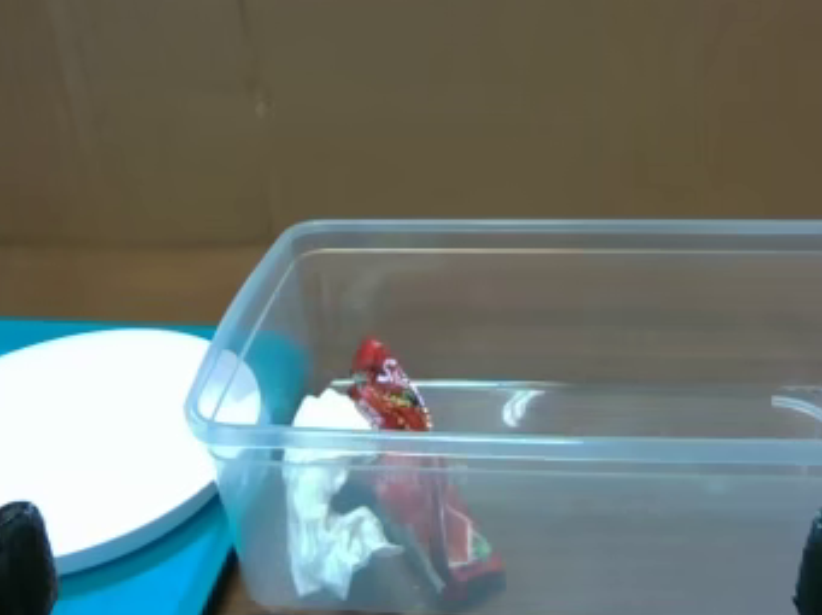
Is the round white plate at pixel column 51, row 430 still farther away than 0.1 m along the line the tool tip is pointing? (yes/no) Yes.
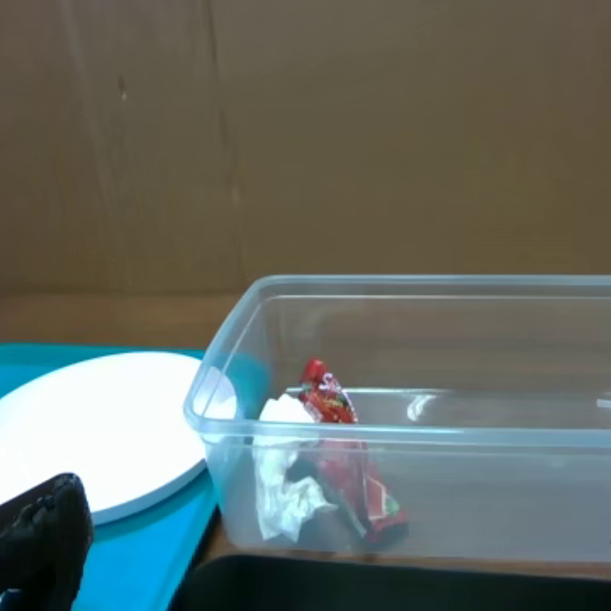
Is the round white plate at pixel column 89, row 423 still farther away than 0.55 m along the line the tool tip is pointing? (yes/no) No.
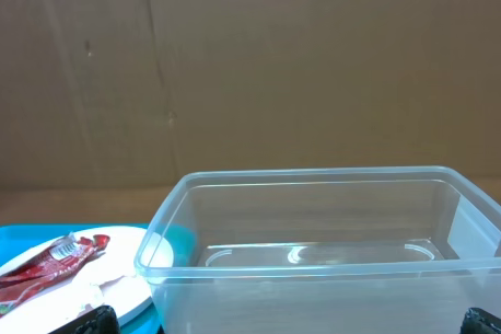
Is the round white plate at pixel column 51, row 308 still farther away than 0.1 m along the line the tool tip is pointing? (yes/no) Yes.
